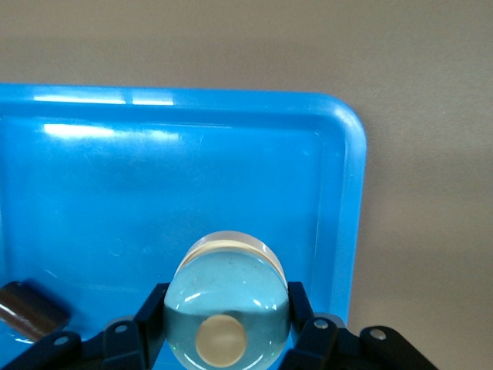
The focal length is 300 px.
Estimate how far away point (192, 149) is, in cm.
23.8
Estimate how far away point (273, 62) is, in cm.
22.4
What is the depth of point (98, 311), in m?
0.273
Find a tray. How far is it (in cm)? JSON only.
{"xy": [351, 193], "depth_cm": 20.0}
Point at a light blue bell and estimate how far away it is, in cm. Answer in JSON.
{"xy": [228, 309], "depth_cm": 11.4}
